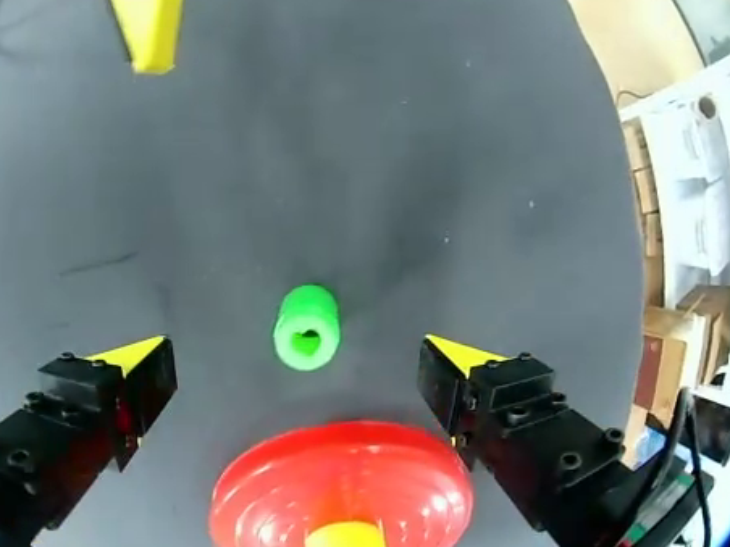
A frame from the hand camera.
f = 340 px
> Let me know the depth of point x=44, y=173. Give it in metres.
0.136
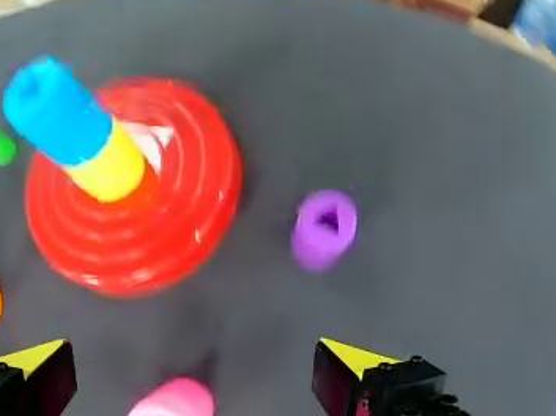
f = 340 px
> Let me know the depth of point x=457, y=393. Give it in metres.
0.185
